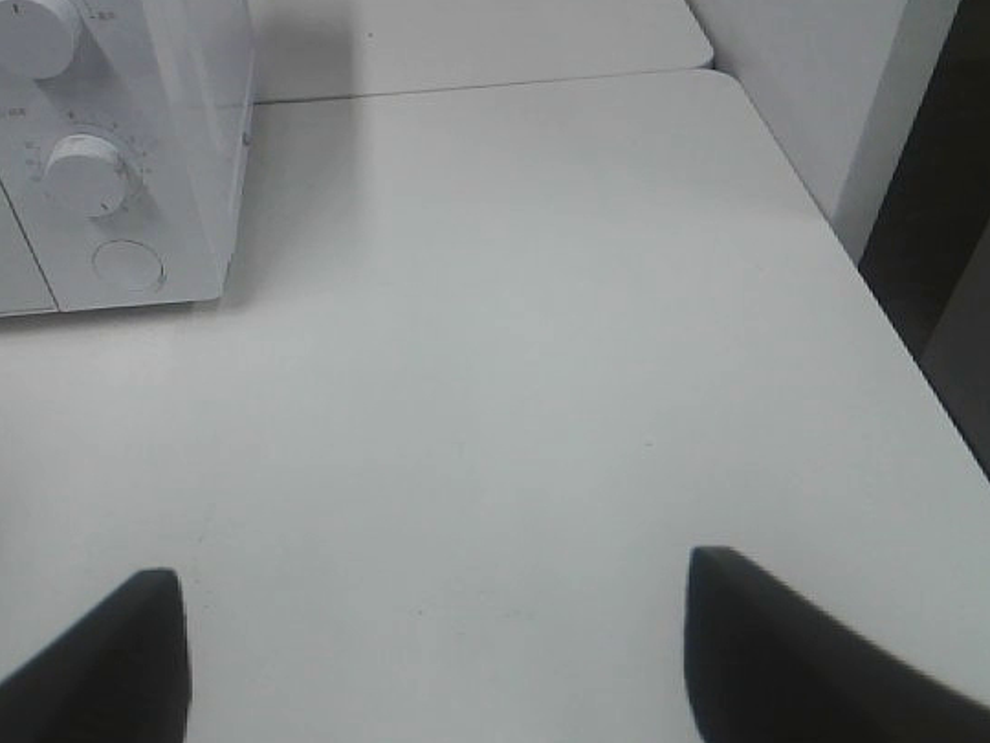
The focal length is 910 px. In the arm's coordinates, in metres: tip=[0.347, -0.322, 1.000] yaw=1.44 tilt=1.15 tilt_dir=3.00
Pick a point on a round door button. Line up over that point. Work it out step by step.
Round door button: at (32, 21)
Where the gripper would land: below the picture
Error right in the picture ≈ -0.154 m
Error up in the picture ≈ 0.313 m
Picture right, in the arm's axes = (cos(yaw), sin(yaw)) = (cos(1.44), sin(1.44)) = (0.130, 0.991)
Picture up, in the arm's axes = (-sin(yaw), cos(yaw)) = (-0.991, 0.130)
Move = error right × picture right + error up × picture up = -0.154 × (0.130, 0.991) + 0.313 × (-0.991, 0.130) = (-0.330, -0.112) m
Target = tip + move = (0.347, -0.322) + (-0.330, -0.112) = (0.017, -0.434) m
Length of the move = √((-0.330)² + (-0.112)²) = 0.348 m
Already lined up (within 0.02 m)? 0.348 ≥ 0.02, so no
